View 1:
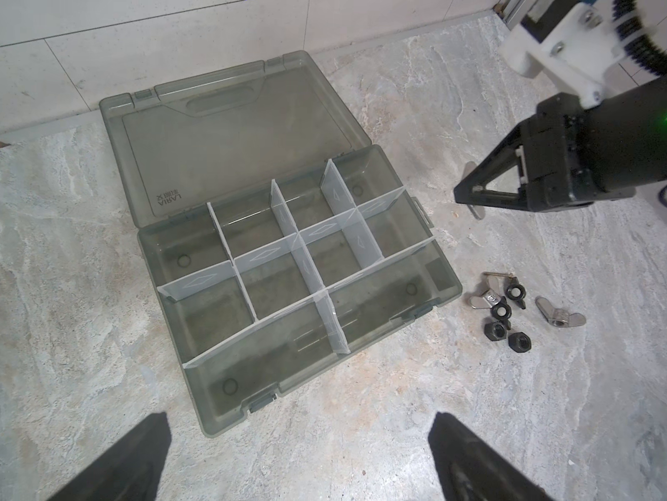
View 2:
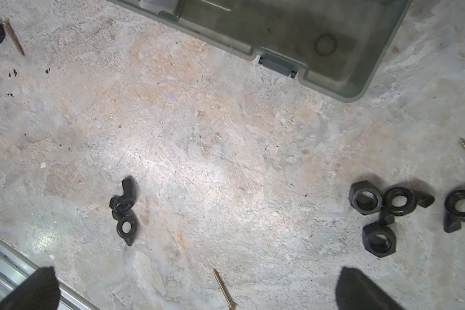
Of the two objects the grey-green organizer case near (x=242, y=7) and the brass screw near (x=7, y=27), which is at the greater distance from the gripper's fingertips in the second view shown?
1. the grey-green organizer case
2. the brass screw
2
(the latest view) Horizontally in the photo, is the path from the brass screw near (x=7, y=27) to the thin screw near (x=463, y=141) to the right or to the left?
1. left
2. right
2
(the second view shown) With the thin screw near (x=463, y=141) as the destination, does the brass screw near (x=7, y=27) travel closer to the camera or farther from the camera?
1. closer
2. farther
1
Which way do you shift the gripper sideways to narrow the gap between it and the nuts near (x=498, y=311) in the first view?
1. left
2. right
2
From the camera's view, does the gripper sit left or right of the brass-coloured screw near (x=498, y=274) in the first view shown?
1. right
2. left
2
